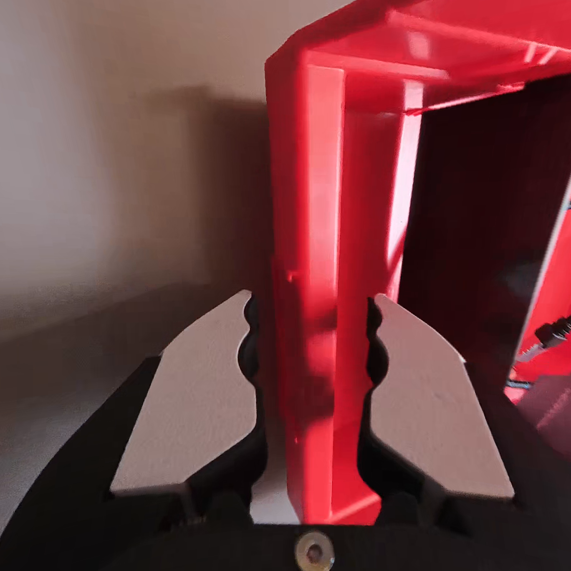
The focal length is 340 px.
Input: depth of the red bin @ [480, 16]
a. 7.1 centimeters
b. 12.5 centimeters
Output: a.
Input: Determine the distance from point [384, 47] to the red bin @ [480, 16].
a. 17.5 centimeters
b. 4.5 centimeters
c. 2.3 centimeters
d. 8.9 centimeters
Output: c.
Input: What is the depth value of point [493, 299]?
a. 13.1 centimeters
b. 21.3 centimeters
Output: a.
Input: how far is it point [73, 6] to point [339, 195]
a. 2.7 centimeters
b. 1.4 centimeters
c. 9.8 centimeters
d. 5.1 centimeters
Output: c.
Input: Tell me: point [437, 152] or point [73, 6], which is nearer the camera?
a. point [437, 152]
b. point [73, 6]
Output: b.
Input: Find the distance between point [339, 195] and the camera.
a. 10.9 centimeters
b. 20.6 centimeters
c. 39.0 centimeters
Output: a.
